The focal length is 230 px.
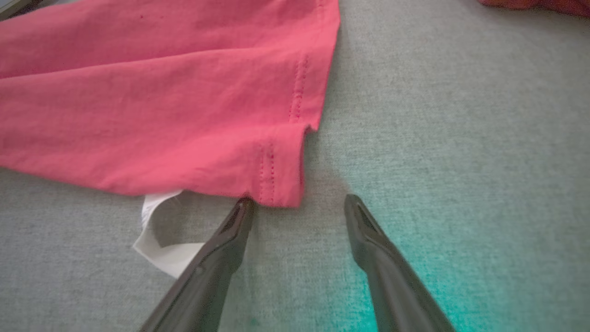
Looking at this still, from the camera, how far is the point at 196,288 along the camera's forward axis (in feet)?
0.207

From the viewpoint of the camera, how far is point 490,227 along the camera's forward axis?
9.0 cm

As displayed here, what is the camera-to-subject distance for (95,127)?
0.391 ft

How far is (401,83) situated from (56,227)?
201mm

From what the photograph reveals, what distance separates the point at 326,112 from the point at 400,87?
45 millimetres

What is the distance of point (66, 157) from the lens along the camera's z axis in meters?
0.118

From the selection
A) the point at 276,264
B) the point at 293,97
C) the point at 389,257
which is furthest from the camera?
the point at 293,97

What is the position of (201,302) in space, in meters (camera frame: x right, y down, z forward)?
(-0.025, 0.032, 0.061)

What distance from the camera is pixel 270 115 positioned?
0.120 metres

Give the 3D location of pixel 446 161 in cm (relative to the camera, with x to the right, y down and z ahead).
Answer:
(7.0, -1.1, 10.4)

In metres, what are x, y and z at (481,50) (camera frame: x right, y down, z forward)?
(0.115, -0.082, 0.134)

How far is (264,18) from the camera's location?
6.05 inches

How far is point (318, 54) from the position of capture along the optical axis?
12.2 cm

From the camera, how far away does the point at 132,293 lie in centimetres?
9.6

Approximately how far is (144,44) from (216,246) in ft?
0.461

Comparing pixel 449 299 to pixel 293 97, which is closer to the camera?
pixel 449 299

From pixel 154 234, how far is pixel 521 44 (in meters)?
0.239

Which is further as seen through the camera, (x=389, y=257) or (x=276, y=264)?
(x=276, y=264)

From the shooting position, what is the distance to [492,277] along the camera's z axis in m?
0.083

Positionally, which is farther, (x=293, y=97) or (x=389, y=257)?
(x=293, y=97)

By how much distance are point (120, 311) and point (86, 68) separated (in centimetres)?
13.1

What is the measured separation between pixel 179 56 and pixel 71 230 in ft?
0.351

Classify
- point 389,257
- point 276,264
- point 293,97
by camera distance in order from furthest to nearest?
point 293,97
point 276,264
point 389,257
